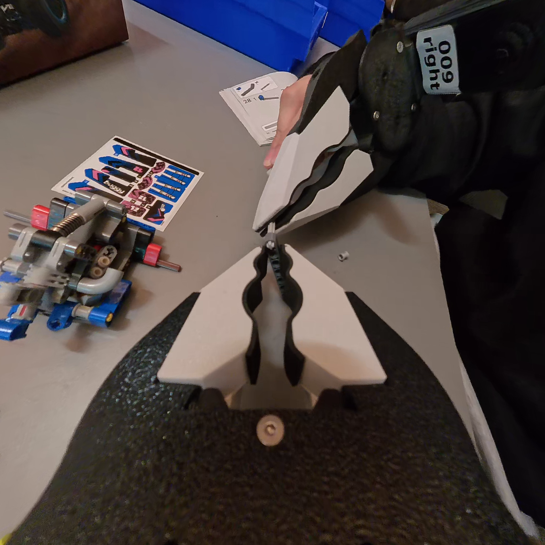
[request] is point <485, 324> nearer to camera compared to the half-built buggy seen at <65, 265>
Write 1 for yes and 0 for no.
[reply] 0
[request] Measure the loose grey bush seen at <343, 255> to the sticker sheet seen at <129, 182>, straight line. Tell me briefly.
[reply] roughly 19.8 cm
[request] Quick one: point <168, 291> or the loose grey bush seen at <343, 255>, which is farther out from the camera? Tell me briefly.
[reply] The loose grey bush seen at <343, 255> is deeper.
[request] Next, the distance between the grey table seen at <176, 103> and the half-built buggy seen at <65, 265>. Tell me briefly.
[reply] It comes to 24.2 cm.
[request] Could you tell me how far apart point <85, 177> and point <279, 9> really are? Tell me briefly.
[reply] roughly 34.1 cm
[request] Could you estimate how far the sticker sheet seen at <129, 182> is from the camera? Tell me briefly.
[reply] It's roughly 19.3 cm from the lens.
